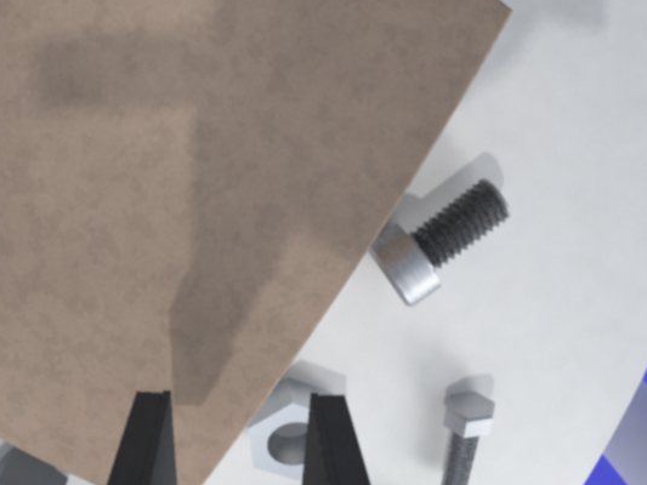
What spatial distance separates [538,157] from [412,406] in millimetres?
106

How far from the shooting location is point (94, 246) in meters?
0.10

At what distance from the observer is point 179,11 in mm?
84

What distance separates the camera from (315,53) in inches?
3.55

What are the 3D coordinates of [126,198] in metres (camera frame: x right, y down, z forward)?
(-0.037, -0.008, 0.093)

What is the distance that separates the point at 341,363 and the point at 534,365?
83 mm

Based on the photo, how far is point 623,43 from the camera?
0.546ft

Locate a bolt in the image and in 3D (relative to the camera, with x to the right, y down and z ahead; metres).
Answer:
[437, 241], at (0.035, 0.000, 0.158)

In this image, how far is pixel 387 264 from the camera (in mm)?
154

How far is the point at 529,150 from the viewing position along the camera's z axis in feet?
0.57

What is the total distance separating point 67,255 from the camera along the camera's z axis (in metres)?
0.09

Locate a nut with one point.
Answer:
[274,415]

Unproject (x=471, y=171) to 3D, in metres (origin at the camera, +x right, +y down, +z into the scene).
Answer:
(0.050, -0.024, 0.173)

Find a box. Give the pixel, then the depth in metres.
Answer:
(89, 172), 0.090 metres

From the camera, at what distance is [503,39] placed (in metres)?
0.16

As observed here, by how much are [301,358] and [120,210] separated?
107 millimetres

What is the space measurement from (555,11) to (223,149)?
13.6cm
